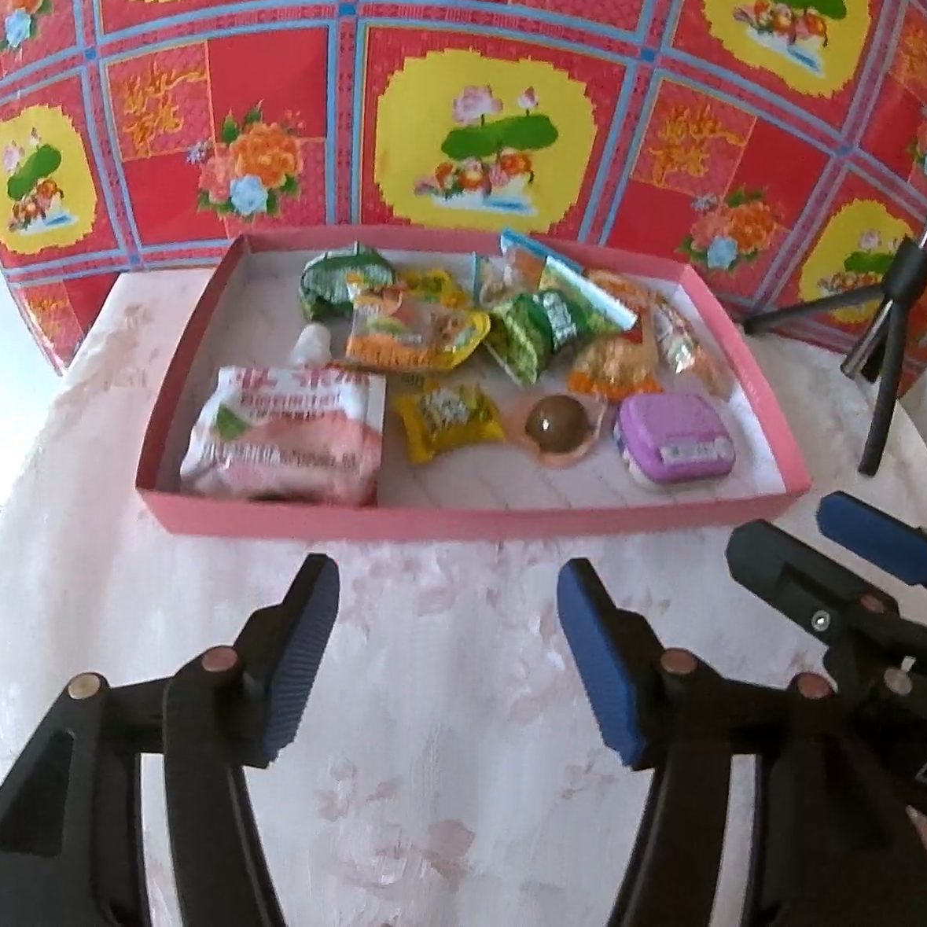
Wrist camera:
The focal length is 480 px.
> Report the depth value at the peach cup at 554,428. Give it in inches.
7.9 inches
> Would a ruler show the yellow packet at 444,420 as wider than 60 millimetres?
No
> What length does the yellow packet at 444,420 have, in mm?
38 millimetres
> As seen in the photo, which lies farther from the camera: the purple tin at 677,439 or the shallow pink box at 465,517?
The purple tin
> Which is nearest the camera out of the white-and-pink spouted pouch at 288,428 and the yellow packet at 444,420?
The white-and-pink spouted pouch
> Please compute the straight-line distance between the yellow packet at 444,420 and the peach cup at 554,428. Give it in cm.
4.8 centimetres
